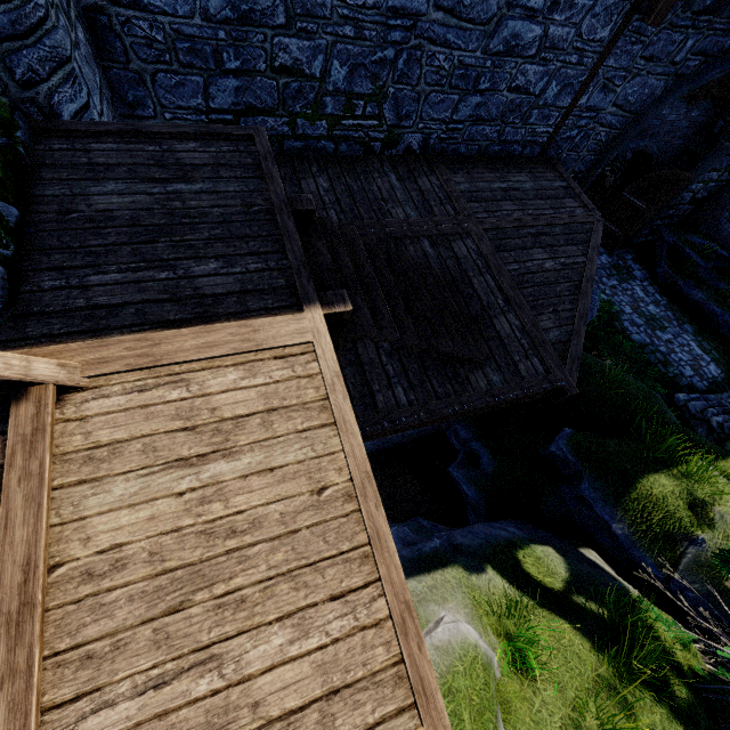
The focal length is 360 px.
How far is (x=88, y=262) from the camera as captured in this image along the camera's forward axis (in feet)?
10.4

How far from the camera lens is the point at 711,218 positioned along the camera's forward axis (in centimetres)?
1436

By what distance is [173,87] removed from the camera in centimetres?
607

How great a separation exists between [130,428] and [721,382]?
16.2 m

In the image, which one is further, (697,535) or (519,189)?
(519,189)

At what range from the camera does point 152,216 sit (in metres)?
3.55

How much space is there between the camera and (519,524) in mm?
6621

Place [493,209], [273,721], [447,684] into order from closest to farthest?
[273,721]
[447,684]
[493,209]

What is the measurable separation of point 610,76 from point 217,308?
10602 mm

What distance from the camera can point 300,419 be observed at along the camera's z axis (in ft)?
9.48

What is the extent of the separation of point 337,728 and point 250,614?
2.56 feet

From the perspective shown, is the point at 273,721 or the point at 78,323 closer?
the point at 273,721

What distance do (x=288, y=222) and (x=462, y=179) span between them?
20.6 ft

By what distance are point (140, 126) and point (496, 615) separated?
7.10 m

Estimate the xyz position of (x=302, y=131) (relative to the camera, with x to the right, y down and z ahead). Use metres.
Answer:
(-1.25, -4.69, 7.34)

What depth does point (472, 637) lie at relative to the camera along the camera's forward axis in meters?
3.87

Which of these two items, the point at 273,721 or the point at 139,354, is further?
the point at 139,354

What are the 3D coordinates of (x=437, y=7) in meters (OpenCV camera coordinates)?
(1.23, -6.08, 6.20)

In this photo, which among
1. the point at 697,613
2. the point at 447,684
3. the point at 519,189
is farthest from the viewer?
the point at 519,189

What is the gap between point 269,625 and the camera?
2.23 metres

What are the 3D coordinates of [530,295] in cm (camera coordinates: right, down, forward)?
(325, -135, 714)

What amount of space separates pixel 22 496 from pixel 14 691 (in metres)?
0.96

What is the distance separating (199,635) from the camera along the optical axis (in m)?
2.14
